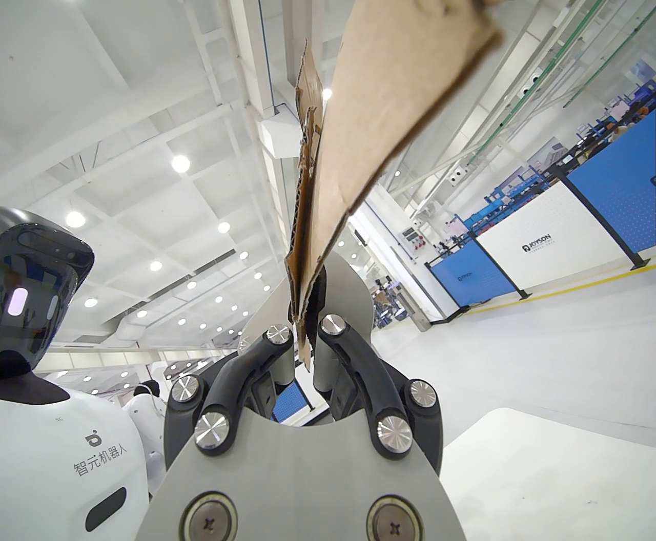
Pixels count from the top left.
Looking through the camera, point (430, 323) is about 5.10 m away.
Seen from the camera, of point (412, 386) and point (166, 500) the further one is point (412, 386).
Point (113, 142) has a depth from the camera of 2.70 m.
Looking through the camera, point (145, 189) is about 3.40 m away.
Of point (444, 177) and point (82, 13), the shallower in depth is point (82, 13).
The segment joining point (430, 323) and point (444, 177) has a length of 3.48 m.
